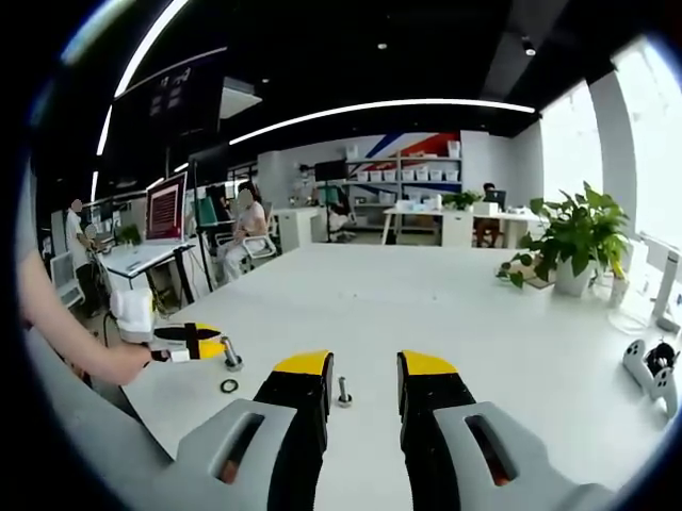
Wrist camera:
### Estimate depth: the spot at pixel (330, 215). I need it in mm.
Roughly 4346 mm.

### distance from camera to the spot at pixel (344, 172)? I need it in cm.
Depth: 392 cm.

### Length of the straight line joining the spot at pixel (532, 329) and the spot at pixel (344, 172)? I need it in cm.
Roughly 396 cm in a straight line.

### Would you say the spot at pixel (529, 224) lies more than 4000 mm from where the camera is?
no

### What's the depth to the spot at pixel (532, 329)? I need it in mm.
Roughly 363 mm.

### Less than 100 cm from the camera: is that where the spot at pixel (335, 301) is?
yes

